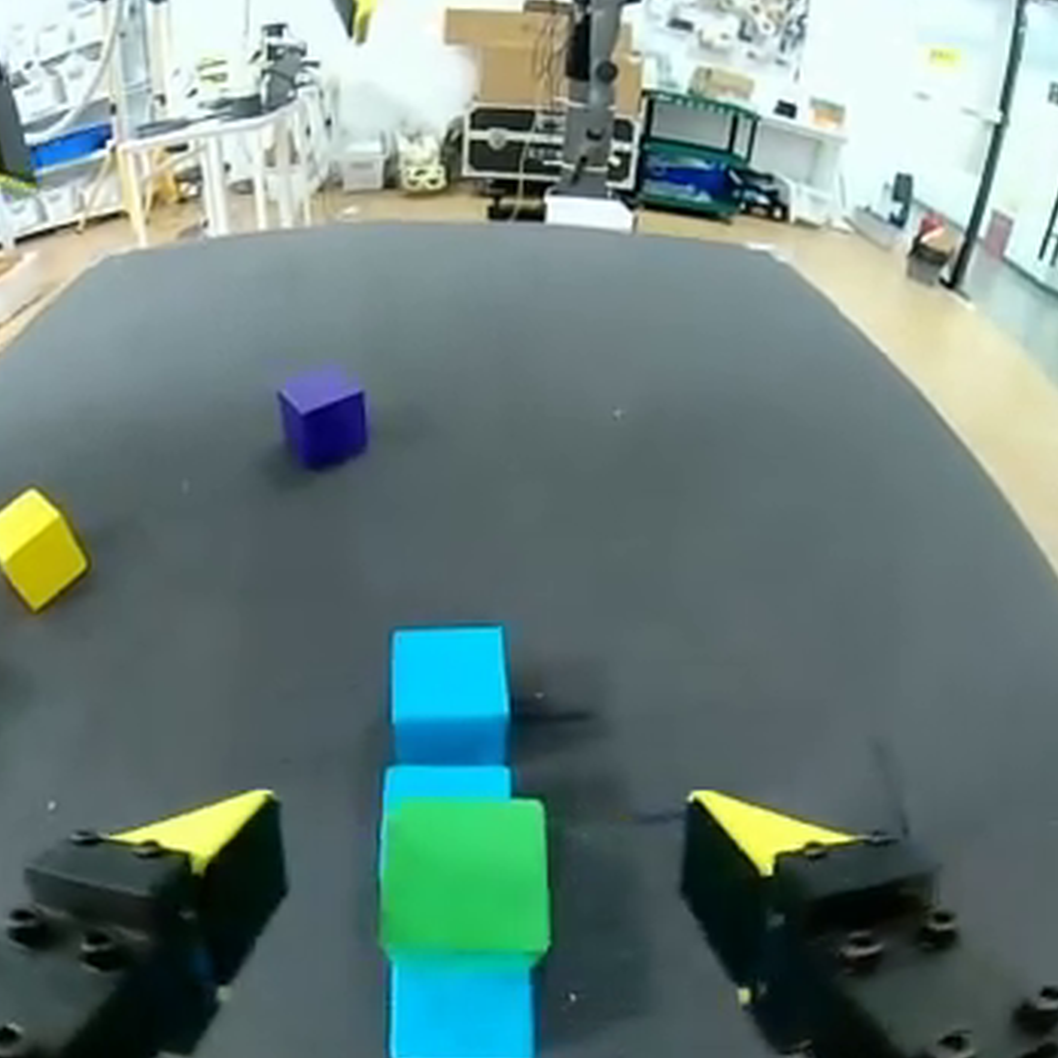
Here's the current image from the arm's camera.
Would you mind estimating how wide the small purple cube at (320, 405) is? No need to be exact. -> 34 mm
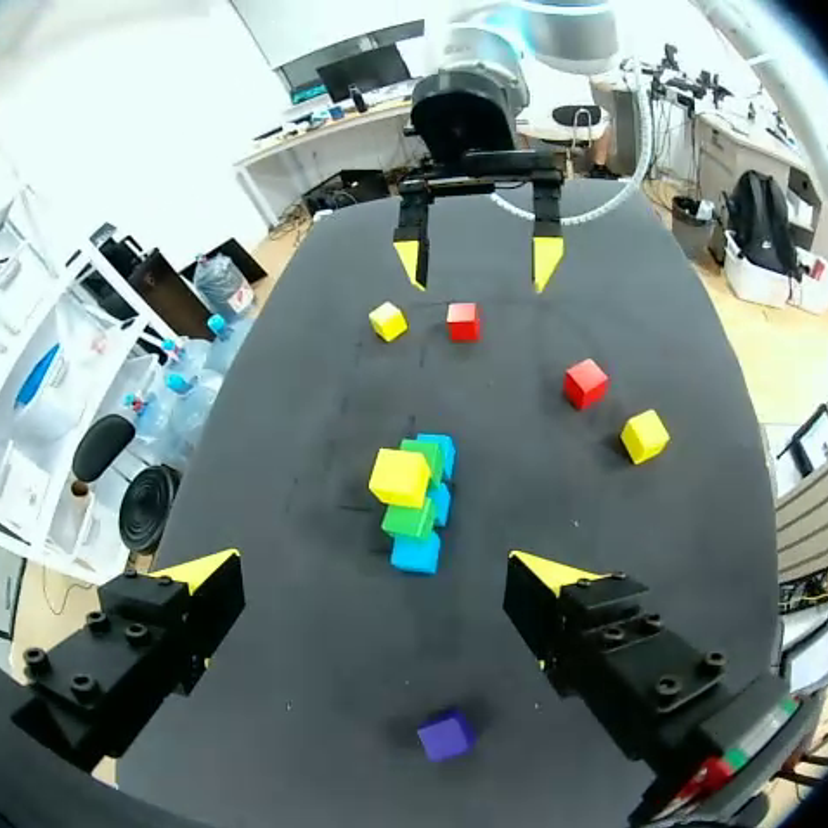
Would you mind estimating how wide the yellow cube at (399, 477) is? No need to be exact. -> 40 mm
